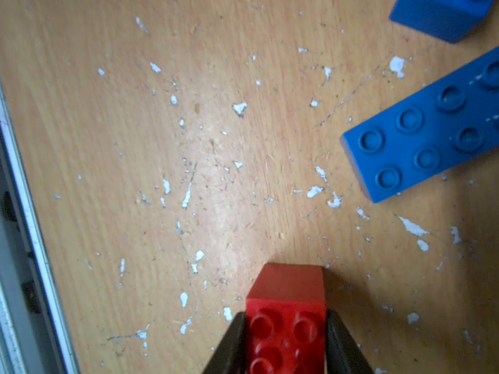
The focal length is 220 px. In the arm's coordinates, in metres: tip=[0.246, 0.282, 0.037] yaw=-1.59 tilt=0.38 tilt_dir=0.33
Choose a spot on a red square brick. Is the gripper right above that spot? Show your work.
Red square brick: at (287, 343)
Going straight down, the gripper lands at: (281, 323)
Gap right in the picture ≈ 0.003 m
Gap up in the picture ≈ -0.001 m
Picture right, in the arm's axes = (cos(yaw), sin(yaw)) = (cos(-1.59), sin(-1.59)) = (-0.019, -1.000)
Picture up, in the arm's axes = (-sin(yaw), cos(yaw)) = (1.000, -0.019)
Move = gap right × picture right + gap up × picture up = 0.003 × (-0.019, -1.000) + (-0.001) × (1.000, -0.019) = (-0.001, -0.003) m
New position = tip + move = (0.246, 0.282) + (-0.001, -0.003) = (0.245, 0.279) m
Length of the move = √((-0.001)² + (-0.003)²) = 0.003 m
Lined up (within 0.02 m)? 0.003 < 0.02, so yes
